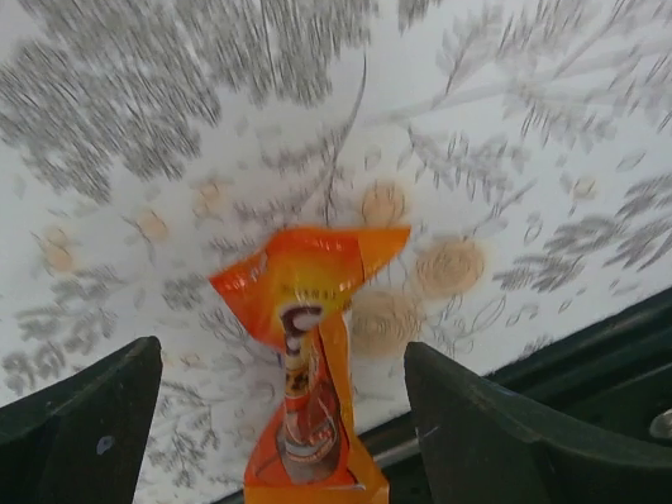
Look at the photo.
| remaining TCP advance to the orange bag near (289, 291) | 26 mm |
